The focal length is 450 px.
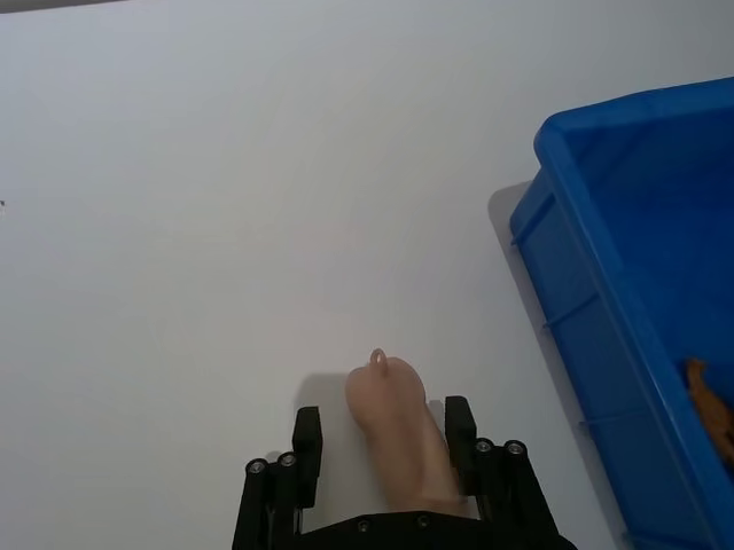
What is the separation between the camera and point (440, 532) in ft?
0.396

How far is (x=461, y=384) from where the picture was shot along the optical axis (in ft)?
0.682

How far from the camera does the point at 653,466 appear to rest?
0.527 ft

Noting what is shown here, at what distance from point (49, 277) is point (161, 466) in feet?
0.342

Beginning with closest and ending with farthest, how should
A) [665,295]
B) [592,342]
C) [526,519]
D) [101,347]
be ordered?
[526,519] < [592,342] < [101,347] < [665,295]

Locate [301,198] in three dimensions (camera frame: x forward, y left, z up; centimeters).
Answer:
(23.9, 3.6, 3.7)

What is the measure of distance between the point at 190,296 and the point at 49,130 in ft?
0.413

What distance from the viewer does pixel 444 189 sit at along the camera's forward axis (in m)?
0.247

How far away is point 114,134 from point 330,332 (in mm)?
161

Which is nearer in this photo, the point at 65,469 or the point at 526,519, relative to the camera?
the point at 526,519

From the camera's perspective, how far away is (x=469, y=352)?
21.4cm

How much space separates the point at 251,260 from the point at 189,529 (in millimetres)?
119

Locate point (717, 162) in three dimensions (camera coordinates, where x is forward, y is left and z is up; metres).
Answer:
(0.236, -0.184, 0.056)

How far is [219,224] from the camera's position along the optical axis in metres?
0.230

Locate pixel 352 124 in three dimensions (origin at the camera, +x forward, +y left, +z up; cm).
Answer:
(25.9, 0.9, 8.2)

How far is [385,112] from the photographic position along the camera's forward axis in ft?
0.864

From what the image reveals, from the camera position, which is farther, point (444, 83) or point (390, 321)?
point (444, 83)

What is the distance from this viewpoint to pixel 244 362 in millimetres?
206

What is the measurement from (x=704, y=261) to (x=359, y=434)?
0.652ft

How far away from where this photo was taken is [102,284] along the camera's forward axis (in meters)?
0.213

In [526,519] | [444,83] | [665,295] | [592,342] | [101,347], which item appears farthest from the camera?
[444,83]

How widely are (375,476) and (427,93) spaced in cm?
21.2

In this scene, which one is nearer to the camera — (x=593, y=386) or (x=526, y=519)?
(x=526, y=519)
